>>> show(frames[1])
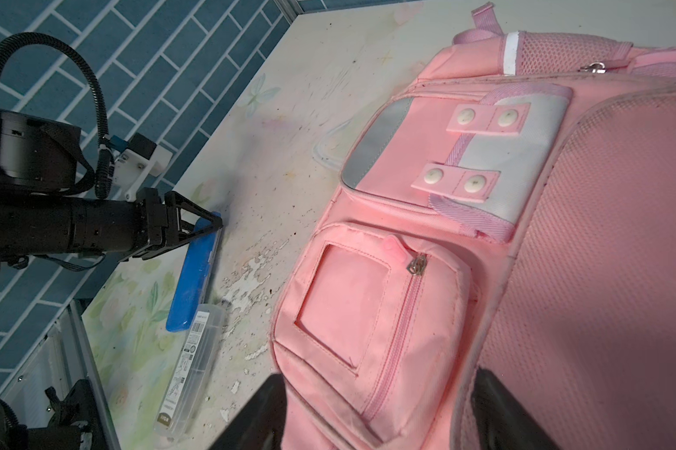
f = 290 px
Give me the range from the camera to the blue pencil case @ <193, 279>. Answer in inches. 15.5 inches
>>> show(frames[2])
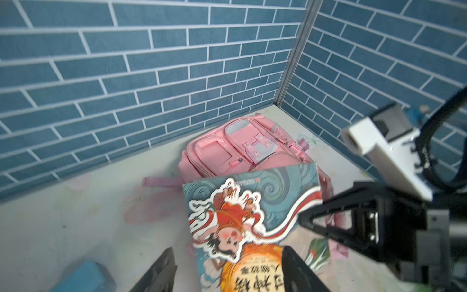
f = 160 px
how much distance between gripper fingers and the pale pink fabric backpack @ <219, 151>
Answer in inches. 15.5 inches
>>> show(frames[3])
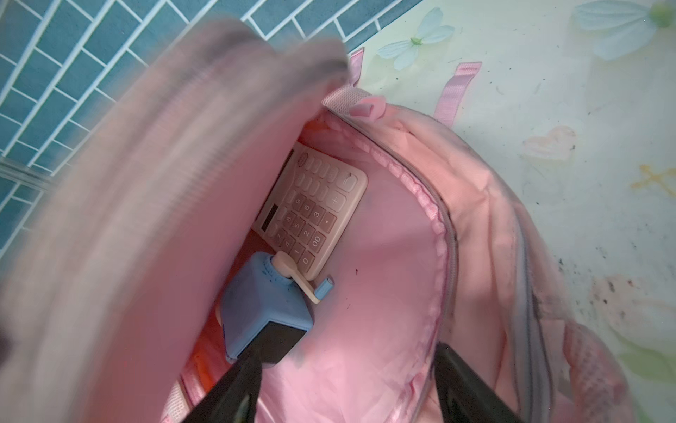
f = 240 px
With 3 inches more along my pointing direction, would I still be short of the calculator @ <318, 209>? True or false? true
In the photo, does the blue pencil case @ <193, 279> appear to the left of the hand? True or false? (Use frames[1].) true
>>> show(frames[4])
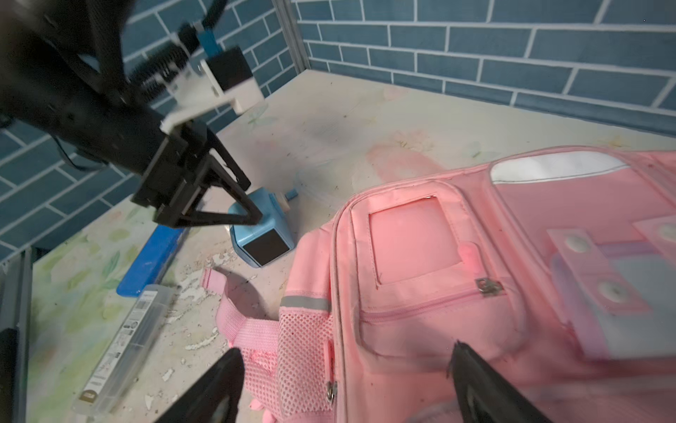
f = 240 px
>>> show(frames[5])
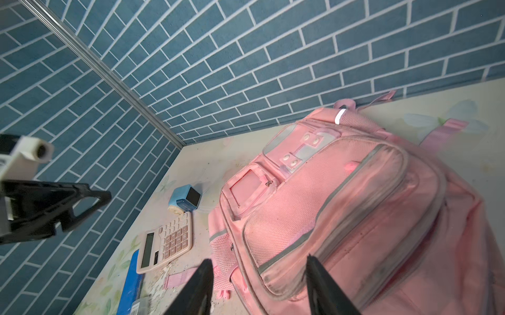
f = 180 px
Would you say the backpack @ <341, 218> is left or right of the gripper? right
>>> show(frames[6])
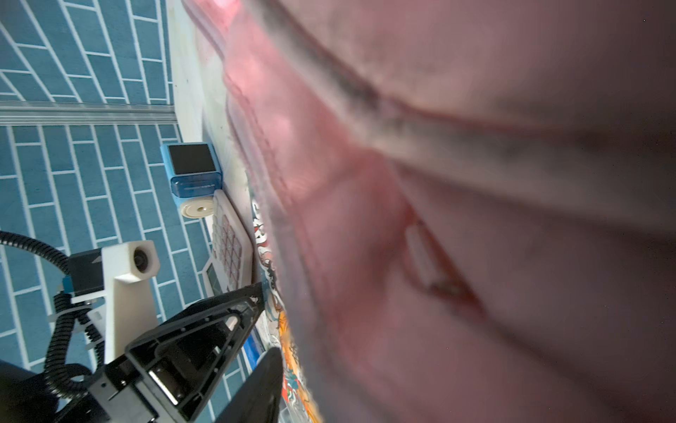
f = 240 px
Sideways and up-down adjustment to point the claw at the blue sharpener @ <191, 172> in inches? left 7.4 inches, up 0.2 inches
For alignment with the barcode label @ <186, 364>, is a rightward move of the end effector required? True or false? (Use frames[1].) false
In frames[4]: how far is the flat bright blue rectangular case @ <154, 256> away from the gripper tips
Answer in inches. 14.7 inches
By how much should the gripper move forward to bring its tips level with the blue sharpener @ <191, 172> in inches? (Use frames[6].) 8.8 inches
